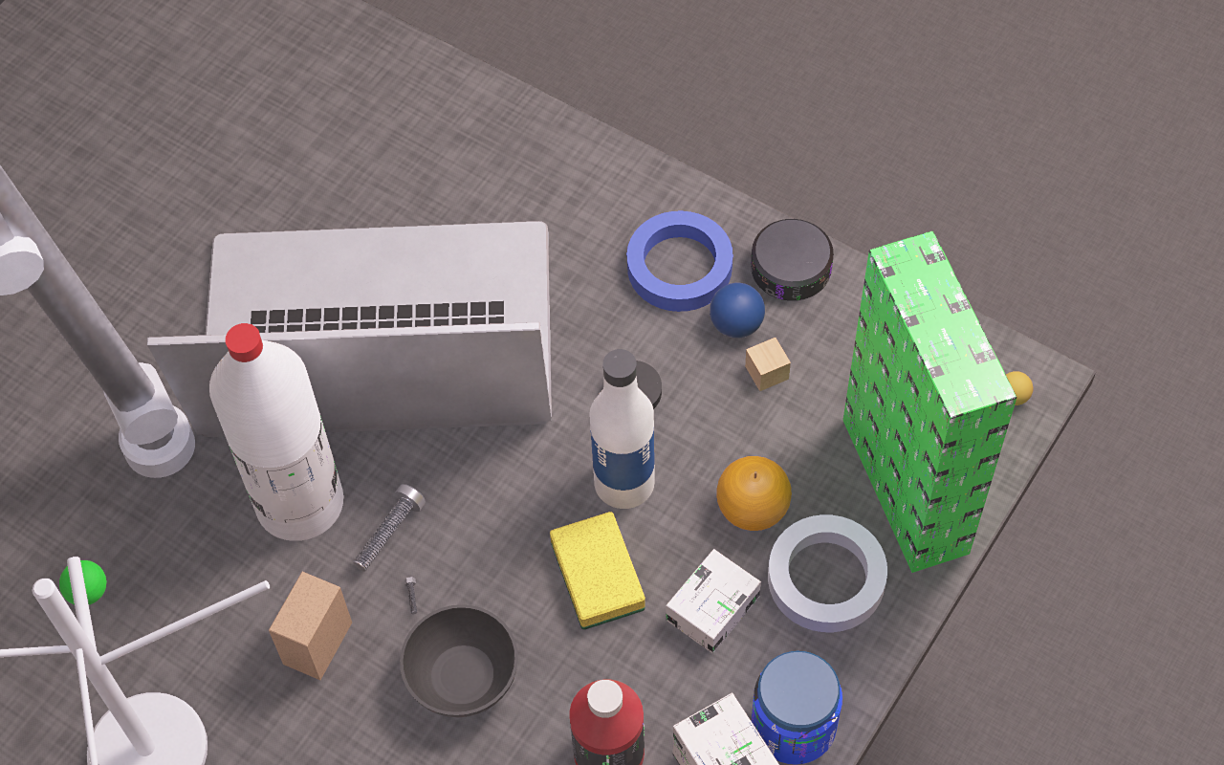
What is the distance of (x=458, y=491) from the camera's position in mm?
2016

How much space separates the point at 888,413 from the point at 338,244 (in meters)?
0.638

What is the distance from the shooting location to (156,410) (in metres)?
1.937

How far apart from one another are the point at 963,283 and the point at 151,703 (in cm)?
142.4

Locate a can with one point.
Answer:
[792,259]

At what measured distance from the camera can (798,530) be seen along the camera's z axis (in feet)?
6.426

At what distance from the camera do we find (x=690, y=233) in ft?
7.059

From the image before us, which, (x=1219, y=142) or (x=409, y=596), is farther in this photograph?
(x=1219, y=142)

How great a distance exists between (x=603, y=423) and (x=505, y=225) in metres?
0.367

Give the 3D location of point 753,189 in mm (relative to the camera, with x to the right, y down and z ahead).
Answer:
(206, -282, 2971)

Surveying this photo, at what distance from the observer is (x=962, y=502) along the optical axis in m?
1.853

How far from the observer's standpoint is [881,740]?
100.20 inches

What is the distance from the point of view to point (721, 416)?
6.729 feet

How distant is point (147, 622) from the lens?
1.952 metres

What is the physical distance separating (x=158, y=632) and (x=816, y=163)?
61.61 inches

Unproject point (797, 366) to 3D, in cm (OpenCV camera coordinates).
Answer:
(19.0, -1.6, 207.8)

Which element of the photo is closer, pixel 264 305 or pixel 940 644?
pixel 264 305

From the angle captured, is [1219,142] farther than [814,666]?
Yes

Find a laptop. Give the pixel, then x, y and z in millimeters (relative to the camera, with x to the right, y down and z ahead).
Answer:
(384, 296), at (-237, -89, 2118)
